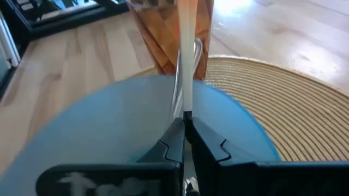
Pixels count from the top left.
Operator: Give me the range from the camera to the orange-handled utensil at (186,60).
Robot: 99 millimeters.
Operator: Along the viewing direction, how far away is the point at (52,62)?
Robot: 347 millimeters.
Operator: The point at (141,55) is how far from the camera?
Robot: 311 millimeters.
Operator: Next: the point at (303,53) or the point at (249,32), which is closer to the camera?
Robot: The point at (303,53).
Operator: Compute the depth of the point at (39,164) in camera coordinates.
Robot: 127 millimeters.
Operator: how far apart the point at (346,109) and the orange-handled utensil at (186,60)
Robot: 188 millimeters.
